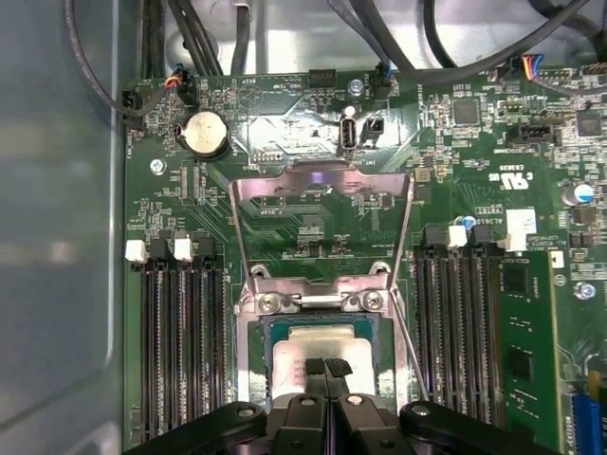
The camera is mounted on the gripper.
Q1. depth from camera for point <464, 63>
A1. 7.6 inches

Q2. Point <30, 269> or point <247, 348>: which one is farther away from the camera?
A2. point <247, 348>

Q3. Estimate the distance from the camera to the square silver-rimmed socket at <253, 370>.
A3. 6.6 inches

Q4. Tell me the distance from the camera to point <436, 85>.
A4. 7.0 inches

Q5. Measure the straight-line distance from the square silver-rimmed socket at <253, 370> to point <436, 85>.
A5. 6.2 inches

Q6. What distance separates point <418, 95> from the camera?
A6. 7.0 inches

